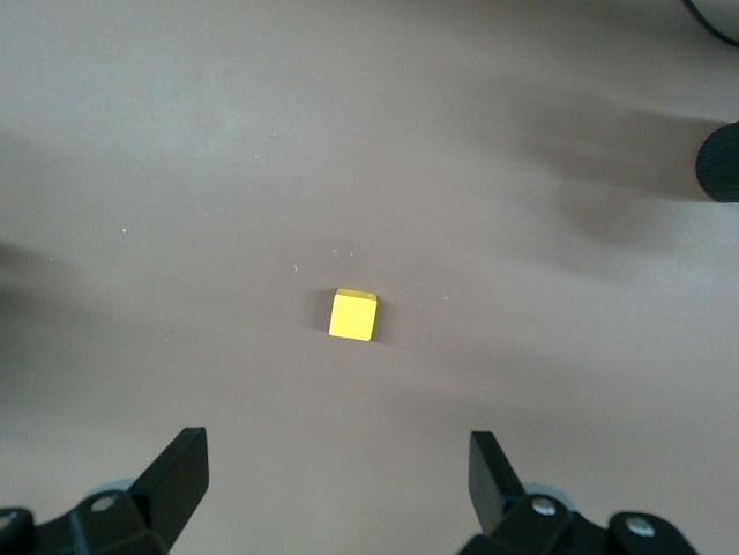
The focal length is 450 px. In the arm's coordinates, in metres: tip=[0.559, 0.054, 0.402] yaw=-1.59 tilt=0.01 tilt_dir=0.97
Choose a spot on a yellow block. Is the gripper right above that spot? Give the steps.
Yellow block: pixel (355, 306)
Spot straight below the gripper: (363, 295)
Error right in the picture ≈ -0.010 m
Error up in the picture ≈ -0.011 m
Picture right, in the arm's axes = (cos(yaw), sin(yaw)) = (cos(-1.59), sin(-1.59)) = (-0.019, -1.000)
Picture up, in the arm's axes = (-sin(yaw), cos(yaw)) = (1.000, -0.019)
Move = error right × picture right + error up × picture up = -0.010 × (-0.019, -1.000) + (-0.011) × (1.000, -0.019) = (-0.011, 0.010) m
Goal = tip + move = (0.559, 0.054) + (-0.011, 0.010) = (0.548, 0.064) m
Length of the move = √((-0.011)² + 0.010²) = 0.015 m
Lined up (within 0.02 m)? 0.015 < 0.02, so yes
